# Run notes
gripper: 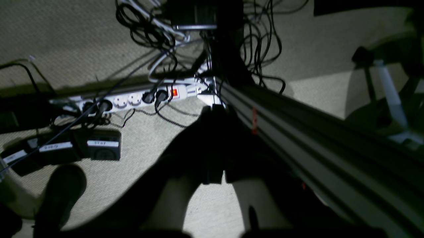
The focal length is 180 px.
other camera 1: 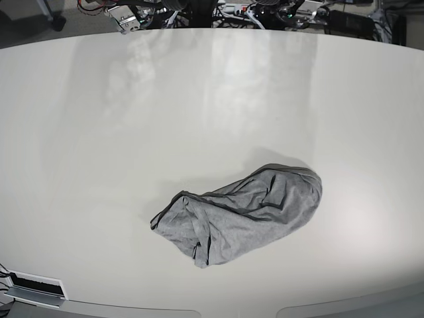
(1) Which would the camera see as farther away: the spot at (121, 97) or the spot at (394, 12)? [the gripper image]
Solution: the spot at (394, 12)
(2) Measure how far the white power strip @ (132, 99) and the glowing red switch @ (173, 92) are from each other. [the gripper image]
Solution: 13.4 centimetres
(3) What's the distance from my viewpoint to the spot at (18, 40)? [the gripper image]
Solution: 52.5 centimetres
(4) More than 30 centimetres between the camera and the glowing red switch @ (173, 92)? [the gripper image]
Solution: yes
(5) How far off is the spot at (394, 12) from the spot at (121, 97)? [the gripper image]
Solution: 112.0 centimetres
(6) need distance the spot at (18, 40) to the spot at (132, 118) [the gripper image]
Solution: 39.4 centimetres
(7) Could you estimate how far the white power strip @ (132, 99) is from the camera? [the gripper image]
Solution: 58.2 centimetres
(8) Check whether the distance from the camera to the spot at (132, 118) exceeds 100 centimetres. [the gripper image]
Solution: no
